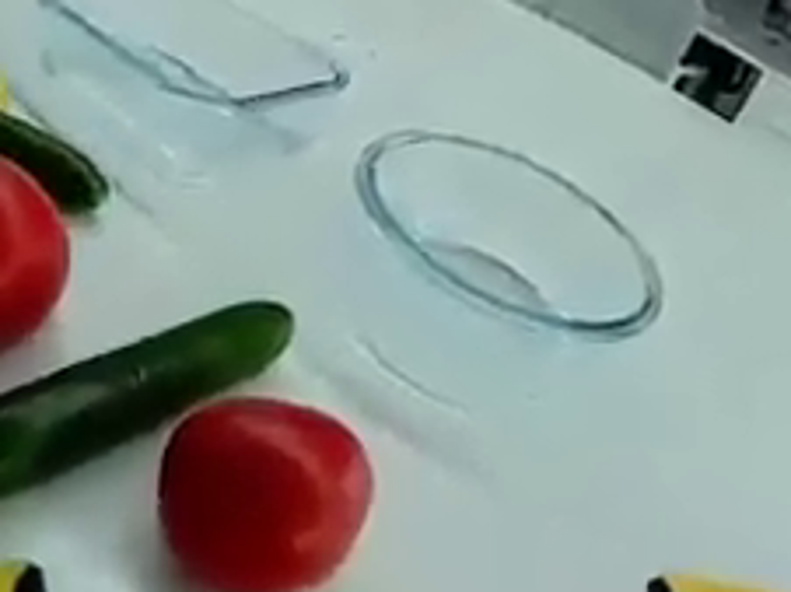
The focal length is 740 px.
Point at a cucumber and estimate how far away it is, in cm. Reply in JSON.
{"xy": [22, 436], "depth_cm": 20.9}
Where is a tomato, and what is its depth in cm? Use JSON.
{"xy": [264, 478], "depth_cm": 20.1}
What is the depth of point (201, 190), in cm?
40.8
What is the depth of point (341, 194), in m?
0.457
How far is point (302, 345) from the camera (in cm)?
33.2
